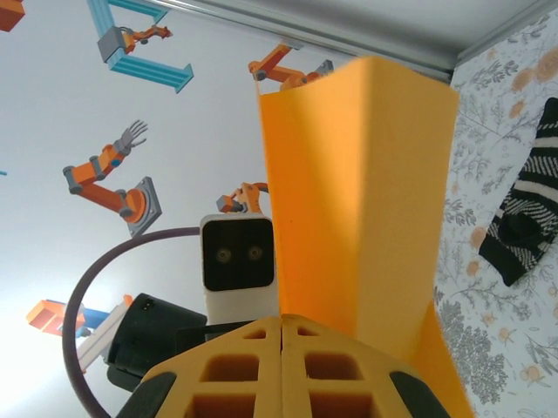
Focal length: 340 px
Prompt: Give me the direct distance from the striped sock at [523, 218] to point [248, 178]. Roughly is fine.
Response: about 44 centimeters

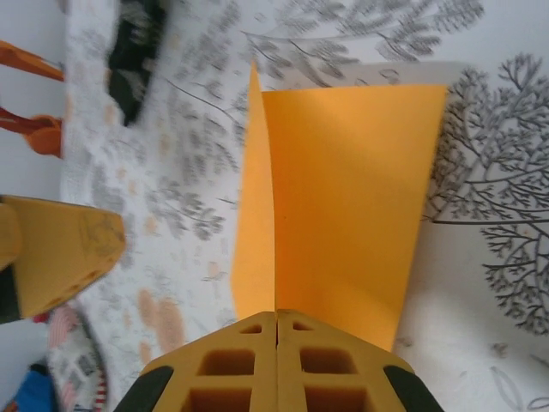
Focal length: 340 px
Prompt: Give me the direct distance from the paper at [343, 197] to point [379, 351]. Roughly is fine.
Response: about 6 centimeters

